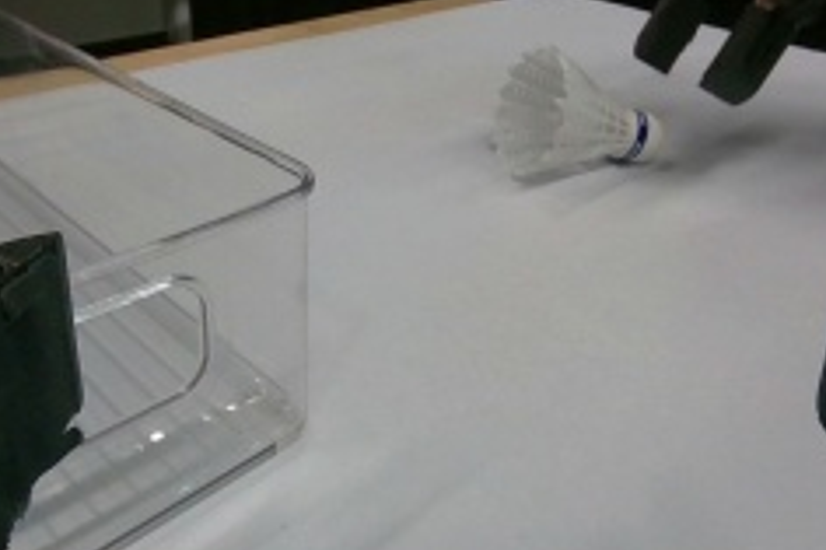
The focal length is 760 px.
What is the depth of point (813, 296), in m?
0.288
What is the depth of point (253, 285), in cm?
17.1
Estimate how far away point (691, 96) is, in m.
0.480
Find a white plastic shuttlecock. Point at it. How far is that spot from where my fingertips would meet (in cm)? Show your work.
Where the fingertips would meet: pixel (443, 289), depth: about 11.4 cm
White plastic shuttlecock: pixel (572, 124), depth: about 35.0 cm
Forward = object depth - fingertip depth = 35.0 - 11.4 = 23.6 cm
Right of the fingertips: about 8.0 cm
Down from the fingertips: about -6.0 cm
Distance = sqrt(forward^2 + right^2 + down^2) = sqrt(23.6^2 + 8.0^2 + (-6.0)^2) = 25.6 cm
